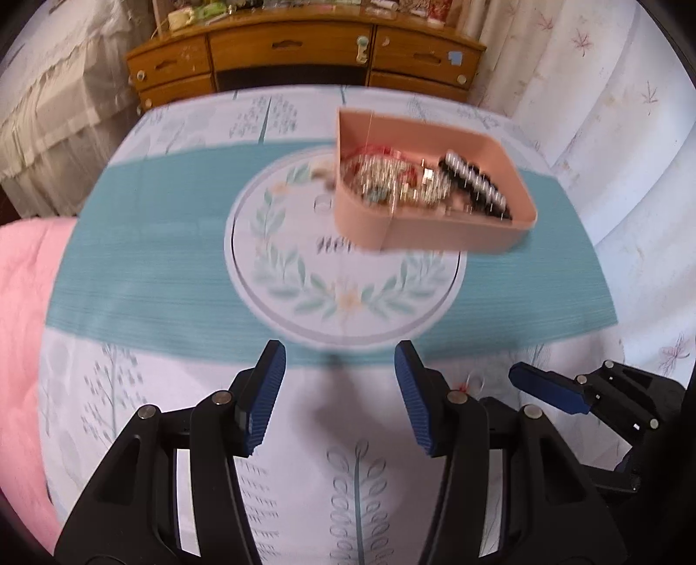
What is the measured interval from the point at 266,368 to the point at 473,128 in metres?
0.409

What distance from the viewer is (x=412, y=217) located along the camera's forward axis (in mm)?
172

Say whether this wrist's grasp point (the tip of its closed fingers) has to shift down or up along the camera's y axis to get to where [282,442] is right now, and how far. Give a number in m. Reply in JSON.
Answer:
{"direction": "down", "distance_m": 0.072}

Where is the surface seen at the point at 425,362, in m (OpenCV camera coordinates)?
(0.058, 0.061, 0.172)

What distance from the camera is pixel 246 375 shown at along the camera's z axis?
0.297 ft

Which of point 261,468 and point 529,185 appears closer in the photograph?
point 261,468

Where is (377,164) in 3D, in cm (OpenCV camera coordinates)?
(3.6, -10.8, 24.9)

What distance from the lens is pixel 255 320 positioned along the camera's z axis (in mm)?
178

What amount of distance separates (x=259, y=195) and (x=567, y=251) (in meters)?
0.343

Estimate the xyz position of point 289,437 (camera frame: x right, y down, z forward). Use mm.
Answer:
(-33, 103, 144)

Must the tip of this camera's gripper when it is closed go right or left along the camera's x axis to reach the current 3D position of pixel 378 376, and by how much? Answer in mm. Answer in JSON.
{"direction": "right", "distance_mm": 25}

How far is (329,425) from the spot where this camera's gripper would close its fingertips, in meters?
0.064

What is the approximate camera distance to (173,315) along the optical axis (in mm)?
173

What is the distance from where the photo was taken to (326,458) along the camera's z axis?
0.457ft

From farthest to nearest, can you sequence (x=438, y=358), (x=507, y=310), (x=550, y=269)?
(x=550, y=269), (x=507, y=310), (x=438, y=358)

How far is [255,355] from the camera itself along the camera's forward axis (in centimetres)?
16.7

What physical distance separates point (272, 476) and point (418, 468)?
95 millimetres

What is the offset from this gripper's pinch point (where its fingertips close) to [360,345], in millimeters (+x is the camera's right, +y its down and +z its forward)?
(13, 14, 44)

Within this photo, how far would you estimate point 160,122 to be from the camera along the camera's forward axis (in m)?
0.294

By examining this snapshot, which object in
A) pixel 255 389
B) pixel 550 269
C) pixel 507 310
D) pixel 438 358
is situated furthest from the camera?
pixel 550 269

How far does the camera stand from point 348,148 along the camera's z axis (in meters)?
0.255

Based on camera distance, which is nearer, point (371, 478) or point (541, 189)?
point (371, 478)

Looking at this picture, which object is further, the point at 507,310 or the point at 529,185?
the point at 529,185

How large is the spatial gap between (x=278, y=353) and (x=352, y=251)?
11.5cm

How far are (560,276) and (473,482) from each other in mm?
269

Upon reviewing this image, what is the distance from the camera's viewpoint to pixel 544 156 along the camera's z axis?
0.465 meters

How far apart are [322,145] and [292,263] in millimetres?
149
